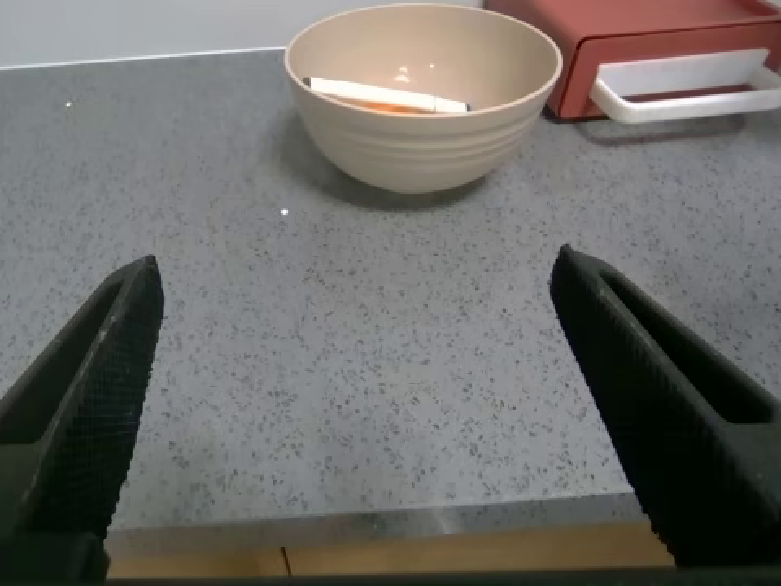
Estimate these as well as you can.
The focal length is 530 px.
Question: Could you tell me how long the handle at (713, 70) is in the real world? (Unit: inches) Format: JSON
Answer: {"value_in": 6.2}

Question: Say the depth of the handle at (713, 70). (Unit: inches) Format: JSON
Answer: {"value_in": 18.1}

